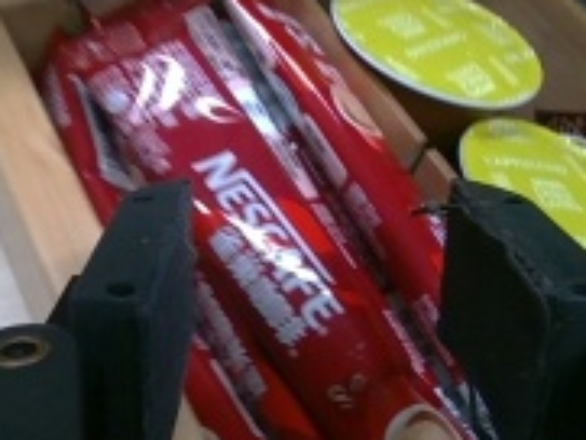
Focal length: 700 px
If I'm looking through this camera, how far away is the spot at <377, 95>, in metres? It's about 0.151 m away.
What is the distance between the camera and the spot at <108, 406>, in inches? About 2.9 in from the camera.
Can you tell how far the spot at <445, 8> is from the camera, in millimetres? Approximately 178 mm.
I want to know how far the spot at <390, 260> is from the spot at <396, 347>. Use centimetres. approx 2.0 cm
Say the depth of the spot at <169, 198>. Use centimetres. Close to 9.5 cm.
